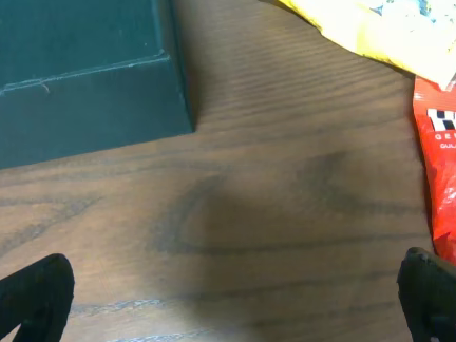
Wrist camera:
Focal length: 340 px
the yellow packet at (406, 13) horizontal side vs hand - right
the yellow packet at (406, 13) distance to camera - 23.4 cm
